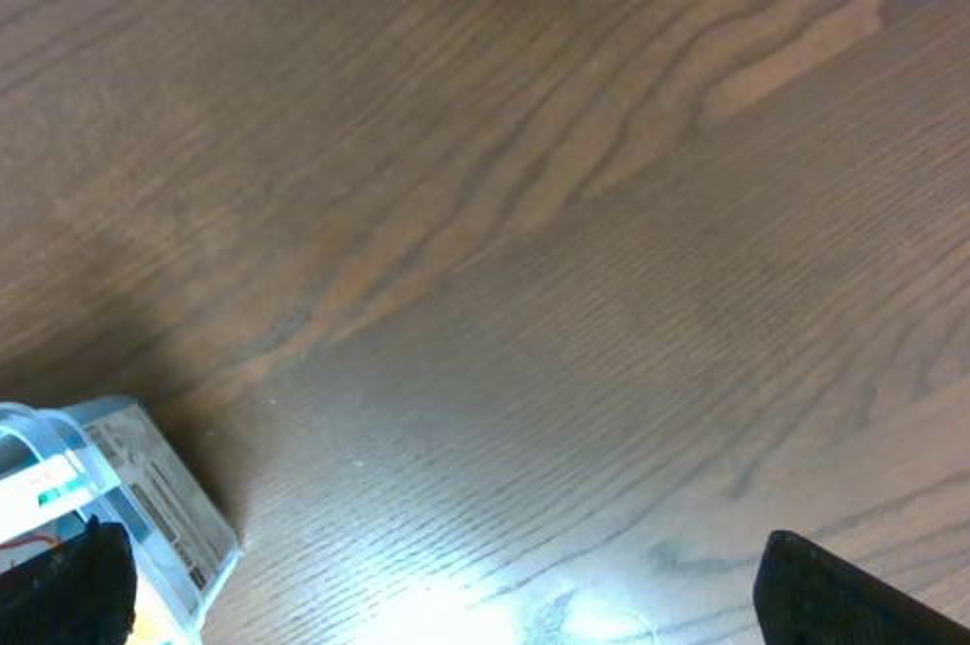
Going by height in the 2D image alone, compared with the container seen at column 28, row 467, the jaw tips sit lower.
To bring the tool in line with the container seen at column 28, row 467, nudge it left.
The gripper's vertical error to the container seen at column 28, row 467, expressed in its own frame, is 9 centimeters down.
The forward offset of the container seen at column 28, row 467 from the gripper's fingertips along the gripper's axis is 15 centimeters.
